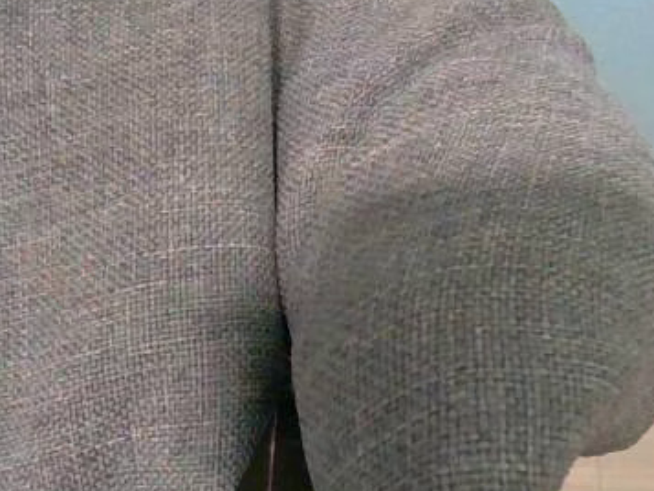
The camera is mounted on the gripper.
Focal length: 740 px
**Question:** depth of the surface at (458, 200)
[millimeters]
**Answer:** 75 mm

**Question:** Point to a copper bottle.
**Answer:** Not in frame

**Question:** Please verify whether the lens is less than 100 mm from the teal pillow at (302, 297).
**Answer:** Teal pillow not found

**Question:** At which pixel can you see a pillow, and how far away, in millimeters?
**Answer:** (460, 292), 65 mm

